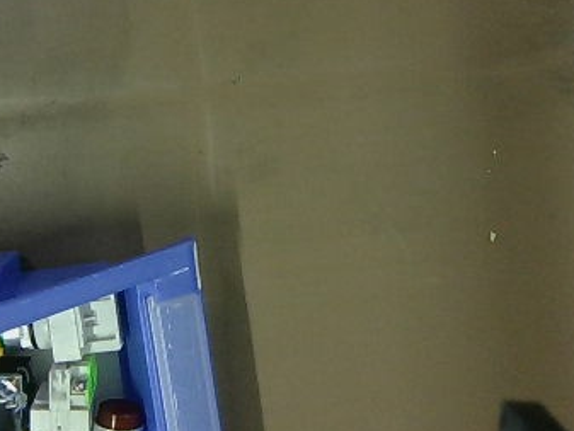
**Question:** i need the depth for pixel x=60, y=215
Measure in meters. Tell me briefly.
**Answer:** It's 0.450m away.

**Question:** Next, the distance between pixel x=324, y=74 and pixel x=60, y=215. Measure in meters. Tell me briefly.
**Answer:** My estimate is 0.174m.

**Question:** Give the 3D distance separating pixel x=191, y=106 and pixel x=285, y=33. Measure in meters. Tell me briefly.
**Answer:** That's roughly 0.068m.

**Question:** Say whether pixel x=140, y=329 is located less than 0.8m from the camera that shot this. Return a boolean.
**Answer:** true

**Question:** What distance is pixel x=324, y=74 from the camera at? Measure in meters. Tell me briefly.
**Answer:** Maybe 0.454m.

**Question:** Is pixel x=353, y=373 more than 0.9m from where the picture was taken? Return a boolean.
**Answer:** false

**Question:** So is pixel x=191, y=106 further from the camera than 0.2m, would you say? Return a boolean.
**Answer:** true

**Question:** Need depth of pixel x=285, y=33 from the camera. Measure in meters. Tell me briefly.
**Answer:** The depth is 0.447m.

